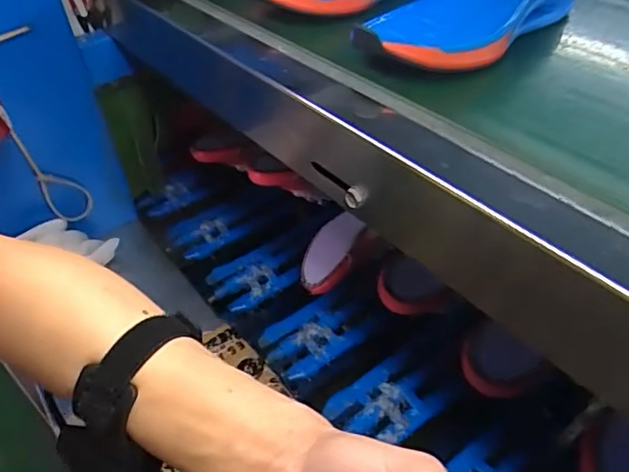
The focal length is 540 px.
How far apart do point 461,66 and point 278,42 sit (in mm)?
165

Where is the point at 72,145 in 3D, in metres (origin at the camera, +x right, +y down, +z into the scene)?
(-0.376, -0.141, 0.813)

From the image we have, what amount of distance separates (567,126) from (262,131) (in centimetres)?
24.5

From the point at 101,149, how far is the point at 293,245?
1.102 ft

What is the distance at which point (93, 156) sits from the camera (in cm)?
82.7

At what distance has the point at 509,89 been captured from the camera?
412 mm

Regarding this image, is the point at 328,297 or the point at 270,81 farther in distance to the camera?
the point at 328,297

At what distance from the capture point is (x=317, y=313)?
30.15 inches

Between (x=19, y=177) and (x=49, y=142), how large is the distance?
0.136 m

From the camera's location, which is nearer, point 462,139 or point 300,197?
point 462,139

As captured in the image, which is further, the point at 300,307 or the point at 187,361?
the point at 300,307

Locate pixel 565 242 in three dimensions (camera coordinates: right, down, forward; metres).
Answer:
(0.127, 0.003, 0.281)

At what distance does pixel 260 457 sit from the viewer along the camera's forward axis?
0.814 ft

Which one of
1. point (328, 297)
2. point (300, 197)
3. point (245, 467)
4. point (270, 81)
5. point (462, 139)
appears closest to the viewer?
point (245, 467)

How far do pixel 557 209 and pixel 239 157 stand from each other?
26.85 inches

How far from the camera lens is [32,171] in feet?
2.324

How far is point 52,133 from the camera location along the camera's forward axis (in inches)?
31.47

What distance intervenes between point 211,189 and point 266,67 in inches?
21.79

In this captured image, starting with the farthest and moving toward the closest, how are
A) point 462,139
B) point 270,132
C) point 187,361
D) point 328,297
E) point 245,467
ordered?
point 328,297
point 270,132
point 462,139
point 187,361
point 245,467

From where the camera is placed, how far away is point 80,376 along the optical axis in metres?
0.276

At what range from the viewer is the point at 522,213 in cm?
29.7

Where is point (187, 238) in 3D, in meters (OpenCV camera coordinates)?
(-0.207, 0.004, 0.869)

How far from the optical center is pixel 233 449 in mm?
252
